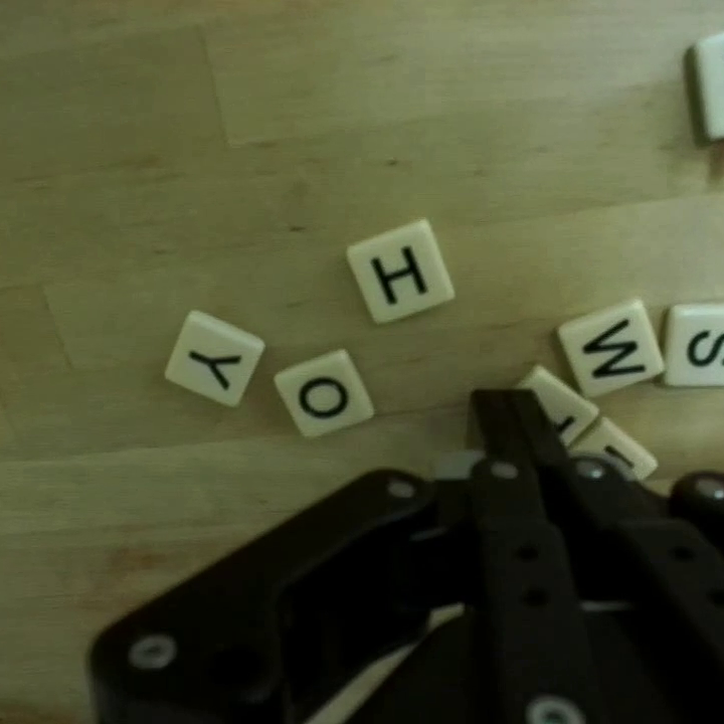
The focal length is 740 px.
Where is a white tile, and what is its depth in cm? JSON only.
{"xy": [398, 267], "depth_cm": 15.7}
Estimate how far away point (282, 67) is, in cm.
14.5
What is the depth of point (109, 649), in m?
0.085
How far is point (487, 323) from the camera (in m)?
0.166
